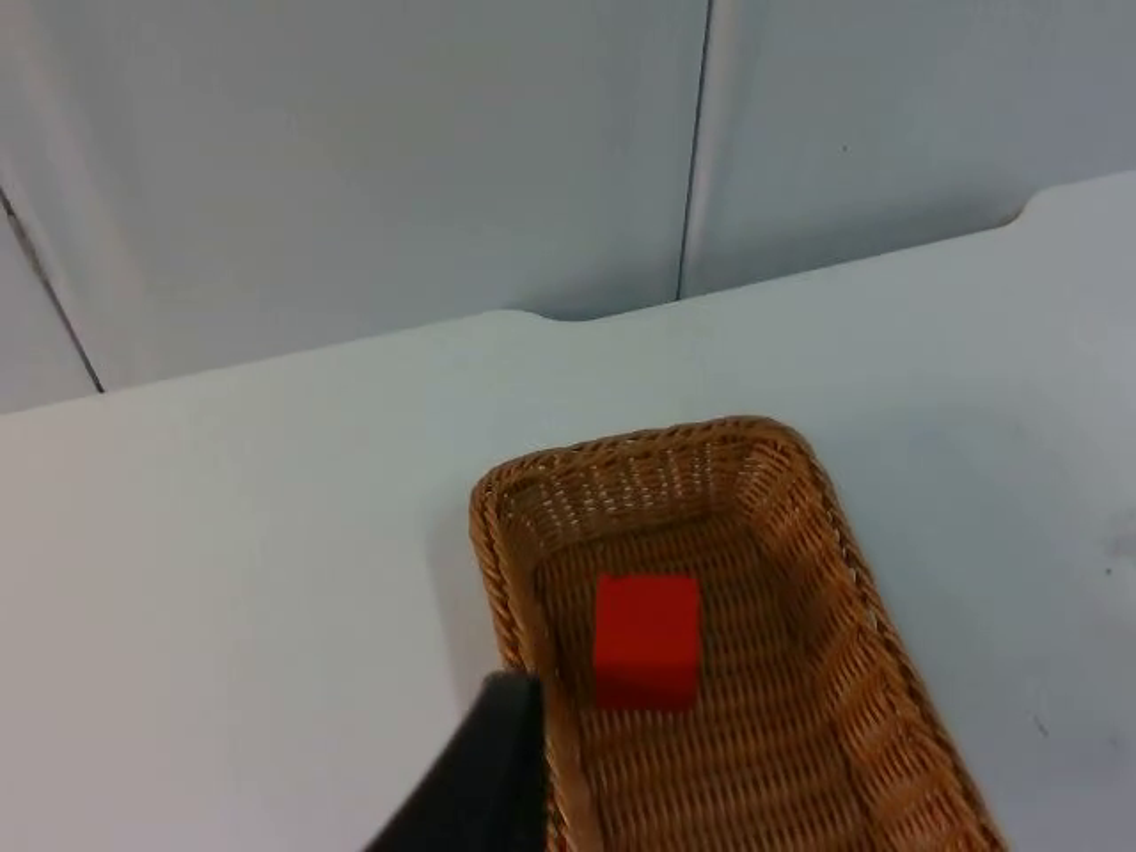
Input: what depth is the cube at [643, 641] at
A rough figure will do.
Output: 20 in
